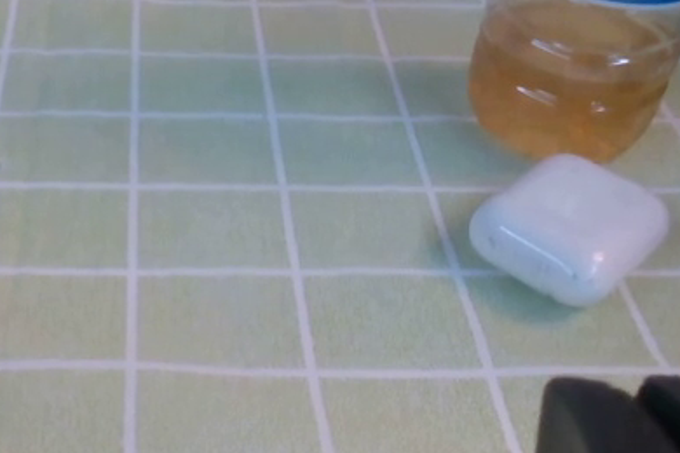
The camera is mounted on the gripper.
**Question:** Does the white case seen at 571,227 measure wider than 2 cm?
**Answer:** Yes

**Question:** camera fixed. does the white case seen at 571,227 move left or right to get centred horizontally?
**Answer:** Left

